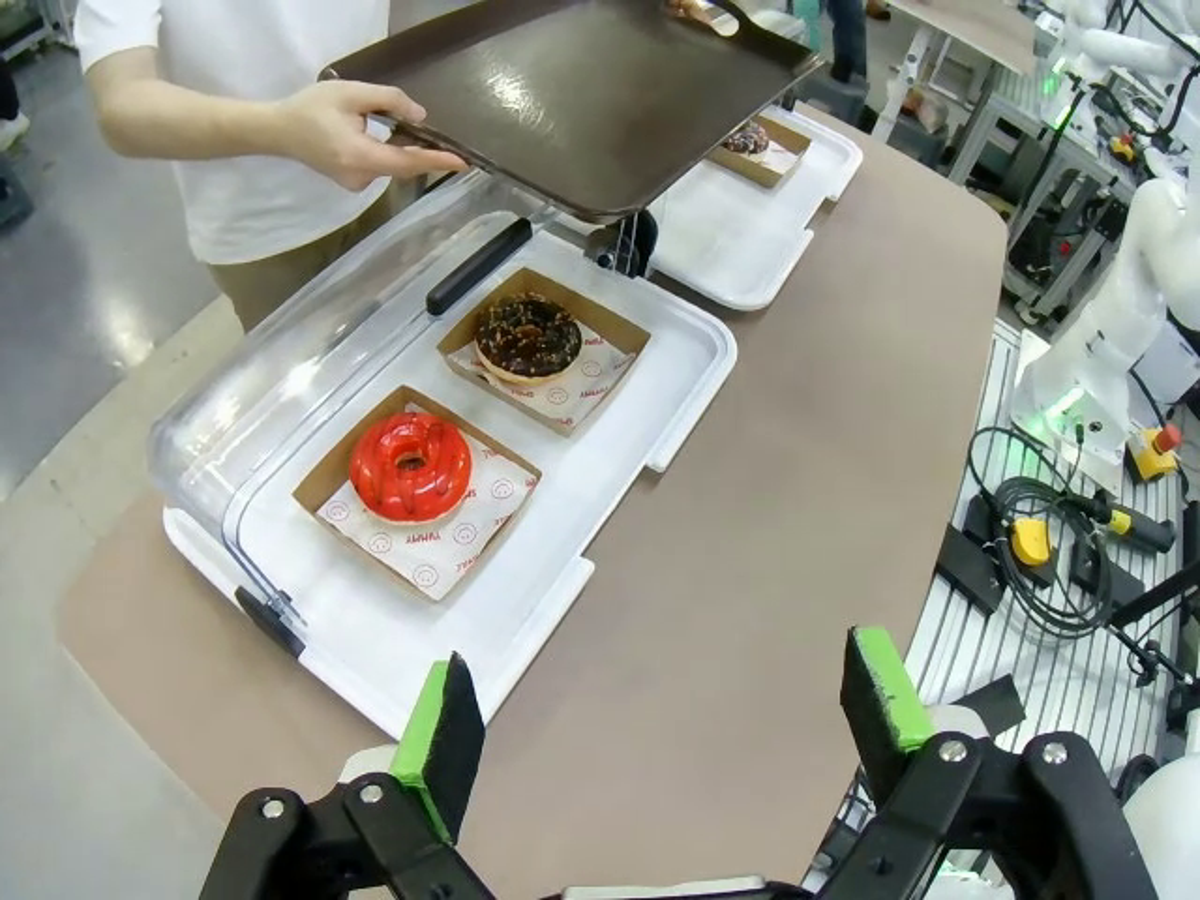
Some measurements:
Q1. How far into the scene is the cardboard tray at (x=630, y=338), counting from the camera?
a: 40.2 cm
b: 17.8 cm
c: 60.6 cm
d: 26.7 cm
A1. c

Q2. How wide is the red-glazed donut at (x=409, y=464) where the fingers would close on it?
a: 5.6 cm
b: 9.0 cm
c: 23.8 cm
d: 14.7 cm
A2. b

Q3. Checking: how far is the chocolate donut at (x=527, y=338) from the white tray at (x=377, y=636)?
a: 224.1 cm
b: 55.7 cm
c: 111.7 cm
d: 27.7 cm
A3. d

